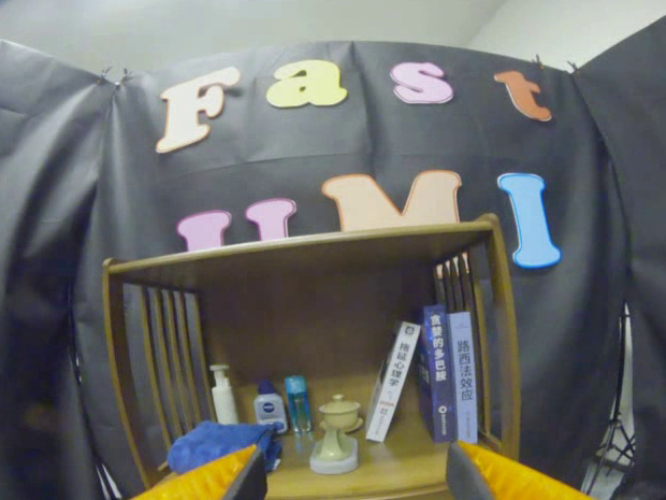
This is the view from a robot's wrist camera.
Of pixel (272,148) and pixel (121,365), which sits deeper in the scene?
Pixel (272,148).
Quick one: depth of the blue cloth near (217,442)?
45.7 cm.
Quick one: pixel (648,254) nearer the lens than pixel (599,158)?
Yes.
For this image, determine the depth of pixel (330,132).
93.7 cm.
